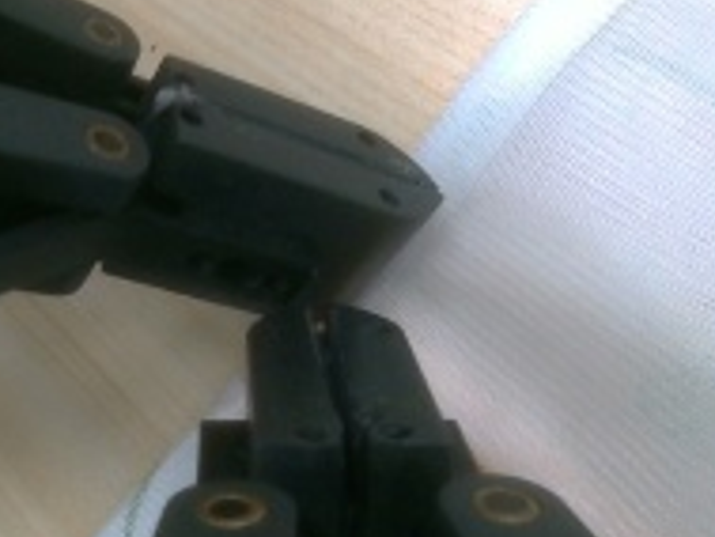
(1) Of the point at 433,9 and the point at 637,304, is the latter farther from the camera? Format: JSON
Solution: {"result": false}
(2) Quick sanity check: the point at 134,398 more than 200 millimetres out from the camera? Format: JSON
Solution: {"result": false}
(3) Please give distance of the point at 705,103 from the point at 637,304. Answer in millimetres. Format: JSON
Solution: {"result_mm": 27}
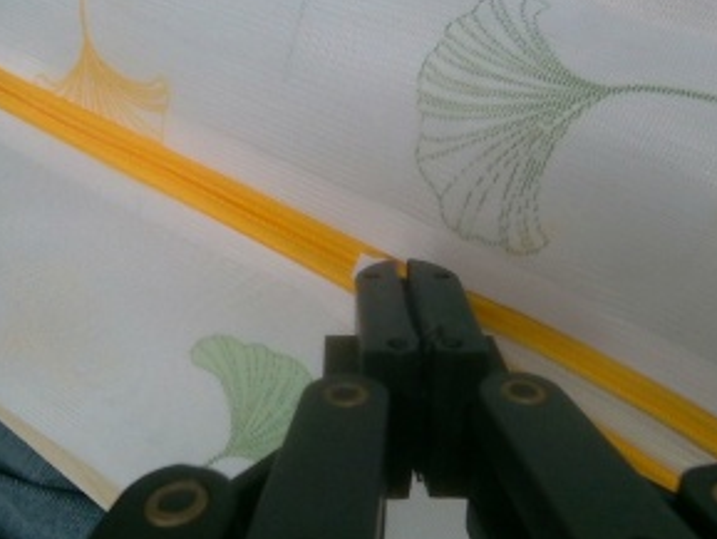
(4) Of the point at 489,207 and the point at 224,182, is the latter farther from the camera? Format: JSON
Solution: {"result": true}
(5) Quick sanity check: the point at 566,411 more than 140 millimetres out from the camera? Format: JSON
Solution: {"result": false}
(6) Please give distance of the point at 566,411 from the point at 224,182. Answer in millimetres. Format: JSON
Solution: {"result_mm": 111}
